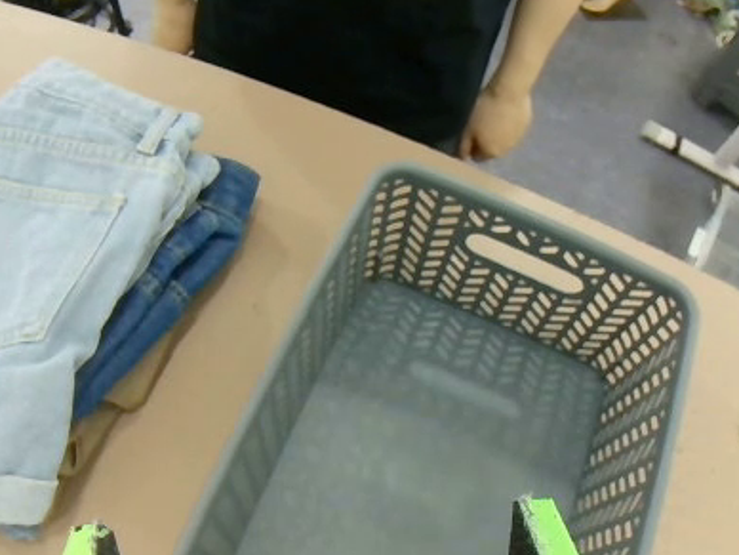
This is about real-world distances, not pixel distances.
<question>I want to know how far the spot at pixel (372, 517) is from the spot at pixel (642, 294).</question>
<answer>22.8 cm</answer>
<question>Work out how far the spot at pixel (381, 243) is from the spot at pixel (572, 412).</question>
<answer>18.5 cm</answer>
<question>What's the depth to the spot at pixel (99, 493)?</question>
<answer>42.1 cm</answer>
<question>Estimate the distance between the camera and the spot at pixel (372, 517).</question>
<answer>43.0 cm</answer>
